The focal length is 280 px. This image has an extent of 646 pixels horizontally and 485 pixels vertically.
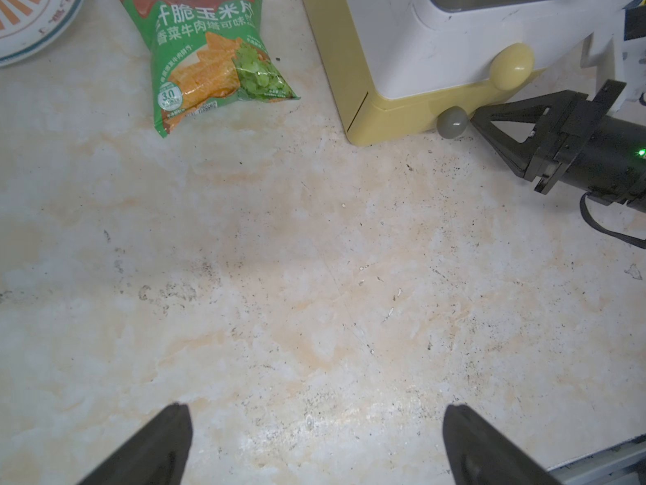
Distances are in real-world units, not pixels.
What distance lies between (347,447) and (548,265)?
0.305 metres

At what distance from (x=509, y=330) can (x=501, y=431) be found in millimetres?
100

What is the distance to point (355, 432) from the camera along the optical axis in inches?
10.12

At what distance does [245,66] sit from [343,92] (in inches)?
3.78

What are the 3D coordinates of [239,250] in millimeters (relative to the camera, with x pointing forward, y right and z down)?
(256, -79, 9)

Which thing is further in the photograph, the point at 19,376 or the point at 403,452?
the point at 403,452

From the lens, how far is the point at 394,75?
210 millimetres

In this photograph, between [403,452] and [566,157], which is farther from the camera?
[403,452]

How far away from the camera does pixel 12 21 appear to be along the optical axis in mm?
231

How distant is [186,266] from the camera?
24.2cm

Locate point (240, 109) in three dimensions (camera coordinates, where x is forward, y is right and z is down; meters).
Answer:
(0.278, -0.084, -0.123)

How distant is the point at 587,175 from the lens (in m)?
0.259

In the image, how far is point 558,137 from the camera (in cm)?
24.9

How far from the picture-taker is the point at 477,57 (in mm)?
215

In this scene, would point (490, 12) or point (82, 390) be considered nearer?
point (490, 12)

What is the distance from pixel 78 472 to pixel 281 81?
344mm

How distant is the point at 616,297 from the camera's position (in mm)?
364

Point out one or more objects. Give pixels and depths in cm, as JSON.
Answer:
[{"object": "green snack packet", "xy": [212, 60], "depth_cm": 22.4}, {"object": "grey knob", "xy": [451, 122], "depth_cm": 28.4}]
